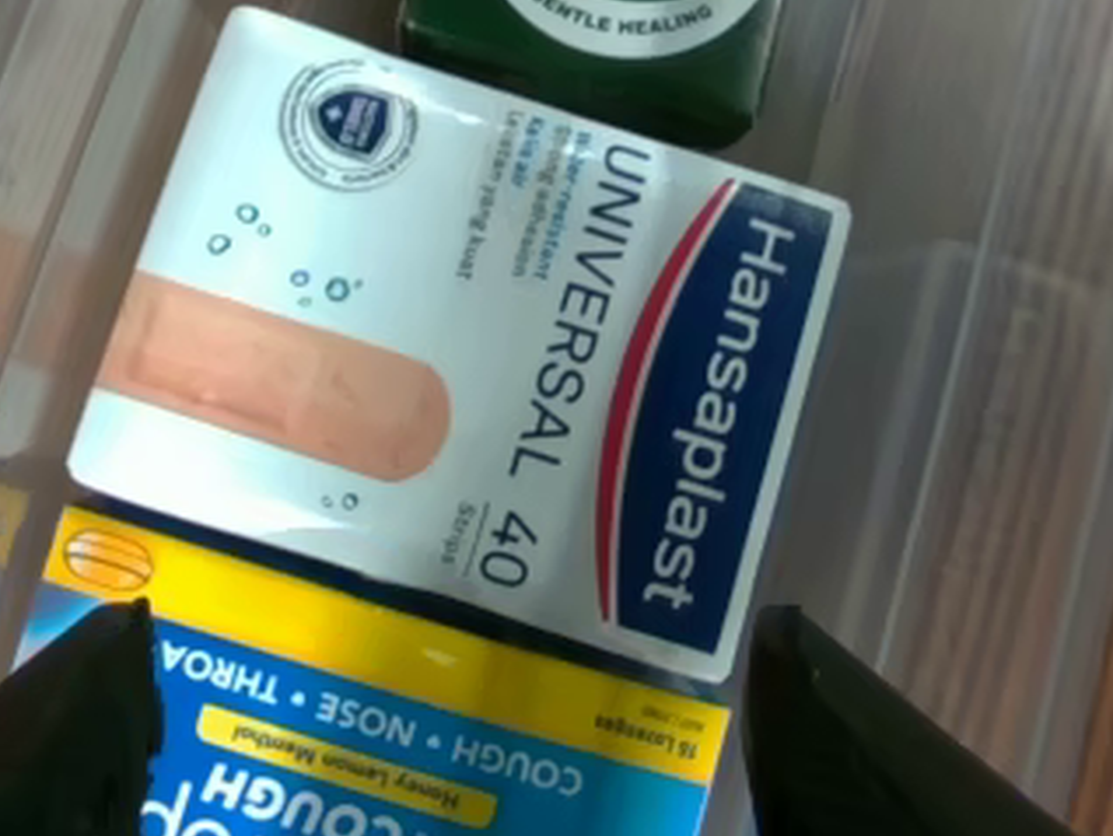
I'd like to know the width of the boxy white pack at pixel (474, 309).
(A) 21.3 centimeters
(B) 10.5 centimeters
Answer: B
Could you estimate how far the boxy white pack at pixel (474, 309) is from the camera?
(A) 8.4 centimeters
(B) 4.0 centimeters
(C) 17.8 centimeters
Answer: C
